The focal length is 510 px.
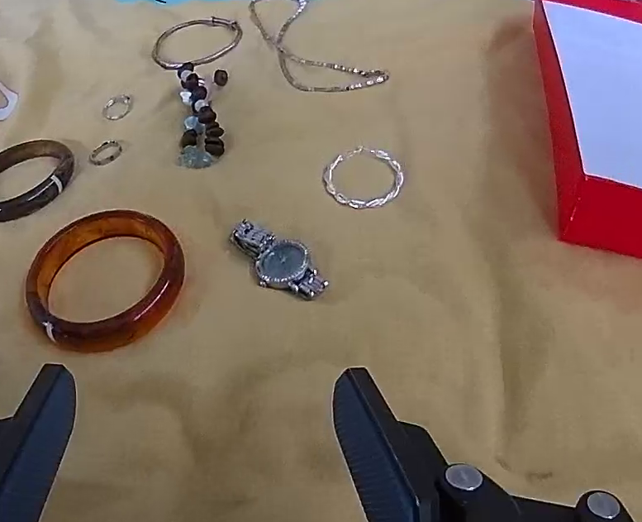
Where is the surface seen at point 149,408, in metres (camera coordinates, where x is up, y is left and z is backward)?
(-0.055, 0.061, -0.174)

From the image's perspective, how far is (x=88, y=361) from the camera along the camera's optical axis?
7.36 inches

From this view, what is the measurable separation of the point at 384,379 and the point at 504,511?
110 mm

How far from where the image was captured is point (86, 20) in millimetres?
413

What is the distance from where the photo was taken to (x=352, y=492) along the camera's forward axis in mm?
153

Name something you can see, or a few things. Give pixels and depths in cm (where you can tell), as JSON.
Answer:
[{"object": "amber bangle", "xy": [107, 280]}, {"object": "watch", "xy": [280, 260], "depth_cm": 21.8}]

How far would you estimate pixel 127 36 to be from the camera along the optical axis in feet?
1.242

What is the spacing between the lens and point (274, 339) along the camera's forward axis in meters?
0.194

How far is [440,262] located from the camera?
0.213 m

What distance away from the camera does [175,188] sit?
0.257 m

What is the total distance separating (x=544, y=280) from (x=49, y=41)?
442 millimetres

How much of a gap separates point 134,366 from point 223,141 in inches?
5.61

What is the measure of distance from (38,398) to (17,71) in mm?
386

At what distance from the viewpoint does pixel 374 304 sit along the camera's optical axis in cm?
20.2

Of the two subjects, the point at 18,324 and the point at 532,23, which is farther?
the point at 532,23

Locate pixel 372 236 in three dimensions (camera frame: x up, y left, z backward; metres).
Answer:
(0.011, -0.023, -0.225)

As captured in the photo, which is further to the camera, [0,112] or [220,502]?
[0,112]

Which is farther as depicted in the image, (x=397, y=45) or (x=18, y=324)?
(x=397, y=45)
